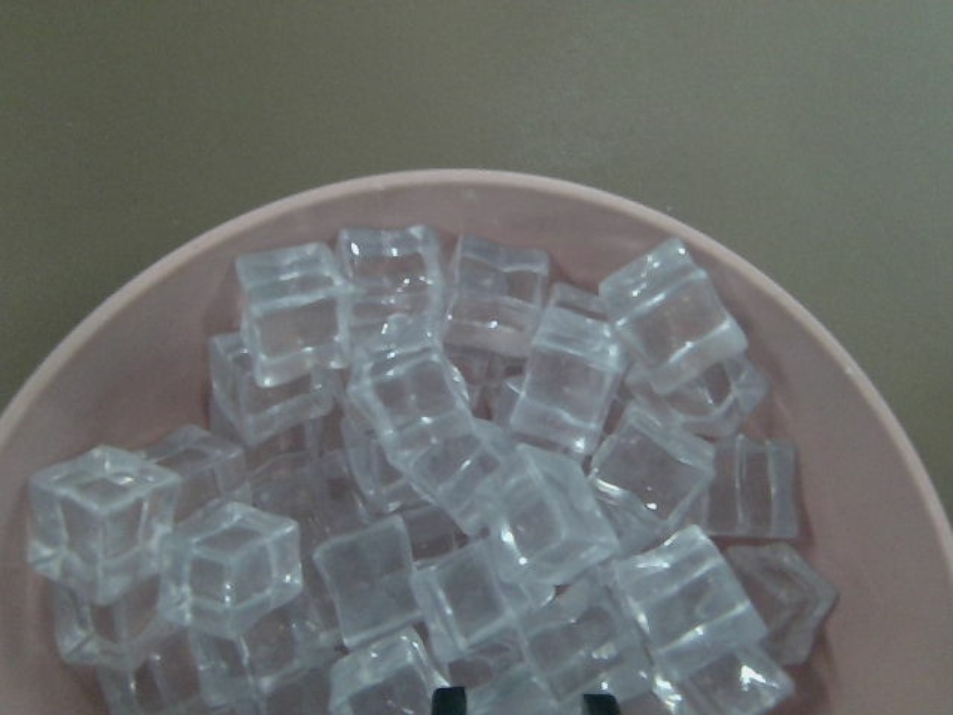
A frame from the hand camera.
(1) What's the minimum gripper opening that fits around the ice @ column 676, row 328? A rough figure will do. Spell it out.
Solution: three centimetres
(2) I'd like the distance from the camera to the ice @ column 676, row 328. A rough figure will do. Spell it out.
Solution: eighteen centimetres
